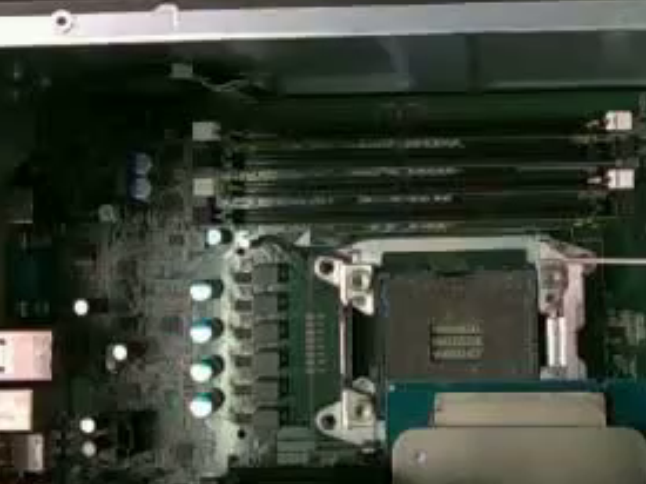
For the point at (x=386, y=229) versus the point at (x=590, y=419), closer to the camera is the point at (x=590, y=419).
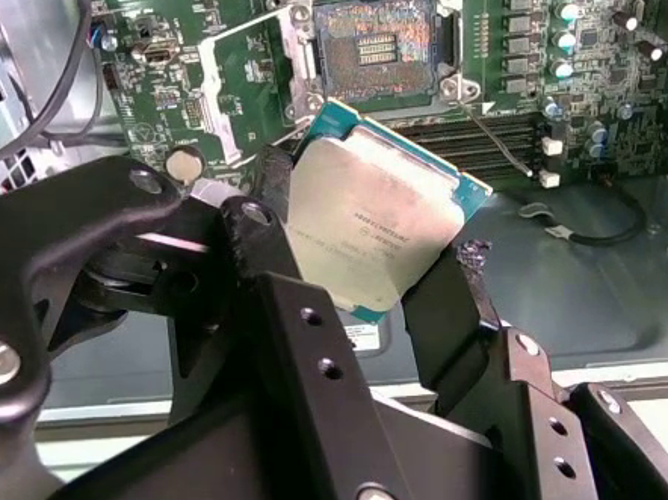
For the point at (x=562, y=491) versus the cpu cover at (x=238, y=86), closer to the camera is the point at (x=562, y=491).
